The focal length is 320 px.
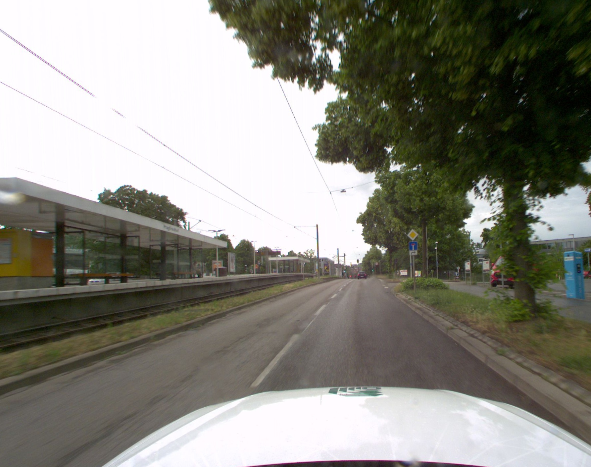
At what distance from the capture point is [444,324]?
22.6 ft

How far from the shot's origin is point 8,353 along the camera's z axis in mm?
7095

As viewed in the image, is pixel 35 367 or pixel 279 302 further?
pixel 279 302

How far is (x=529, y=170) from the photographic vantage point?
5824mm

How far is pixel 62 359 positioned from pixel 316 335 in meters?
4.40

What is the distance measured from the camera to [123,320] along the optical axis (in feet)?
33.5

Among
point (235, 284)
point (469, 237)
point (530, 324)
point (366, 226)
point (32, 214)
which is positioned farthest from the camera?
point (469, 237)

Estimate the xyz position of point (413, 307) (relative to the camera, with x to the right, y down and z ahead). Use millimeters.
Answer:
(4207, 2567, 10599)

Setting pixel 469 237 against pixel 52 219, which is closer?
pixel 52 219

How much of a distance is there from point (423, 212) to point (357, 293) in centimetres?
601

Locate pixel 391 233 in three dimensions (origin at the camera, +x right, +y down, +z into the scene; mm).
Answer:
(11539, -52, 36542)

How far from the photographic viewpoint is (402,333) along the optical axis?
6.79 m

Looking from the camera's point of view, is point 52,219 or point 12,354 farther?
point 52,219

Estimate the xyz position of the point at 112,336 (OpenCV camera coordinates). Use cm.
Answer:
(-374, 217, 736)

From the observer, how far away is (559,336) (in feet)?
15.2

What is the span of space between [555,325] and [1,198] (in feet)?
47.8

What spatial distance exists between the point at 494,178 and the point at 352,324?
192 inches

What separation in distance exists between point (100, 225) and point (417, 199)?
46.2 ft

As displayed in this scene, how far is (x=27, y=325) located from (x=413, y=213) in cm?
1594

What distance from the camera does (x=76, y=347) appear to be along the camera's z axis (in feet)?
21.4

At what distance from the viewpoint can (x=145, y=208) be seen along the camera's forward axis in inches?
2147

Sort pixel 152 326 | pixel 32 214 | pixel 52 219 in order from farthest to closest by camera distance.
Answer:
pixel 52 219 > pixel 32 214 > pixel 152 326

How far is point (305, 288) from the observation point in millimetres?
25531
